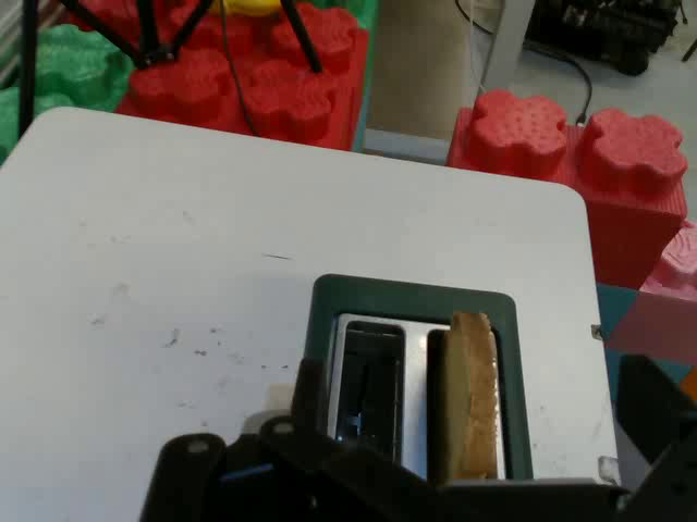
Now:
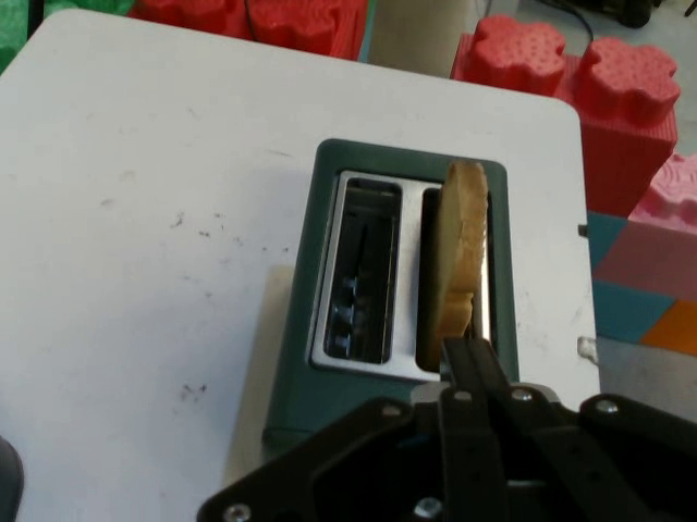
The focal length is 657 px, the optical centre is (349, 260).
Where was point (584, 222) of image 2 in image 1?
[597, 322]
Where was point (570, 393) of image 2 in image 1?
out of view
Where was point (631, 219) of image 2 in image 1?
[642, 290]
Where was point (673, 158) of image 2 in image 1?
[683, 226]
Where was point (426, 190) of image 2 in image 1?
[430, 333]
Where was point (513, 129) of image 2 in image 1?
[517, 220]
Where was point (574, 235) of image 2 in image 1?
[588, 338]
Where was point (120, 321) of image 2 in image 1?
[111, 458]
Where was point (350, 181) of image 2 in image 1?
[349, 324]
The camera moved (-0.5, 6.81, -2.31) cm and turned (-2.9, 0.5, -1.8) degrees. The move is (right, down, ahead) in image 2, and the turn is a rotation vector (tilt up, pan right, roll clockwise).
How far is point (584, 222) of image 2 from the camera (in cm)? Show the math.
Match in image 1: (597, 322)
Lens distortion: small
Without the rotation = (597, 322) rotated by (2.9, -0.5, 1.8) degrees = (588, 296)
Shift in y = 296 - 222 = 74 px
Pixels from centre = 296 - 260 = 36 px
Depth = (focal length · move down - pixels from centre · move ahead) / shift = (657 · 6.81 - 36 · (-2.31)) / 74 = (4474.17 - (-83.16)) / 74 = 4557.33 / 74 = 61.6 cm
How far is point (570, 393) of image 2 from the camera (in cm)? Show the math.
Match in image 1: out of view, so can't triangulate
Depth by eye ≈ 51.5 cm
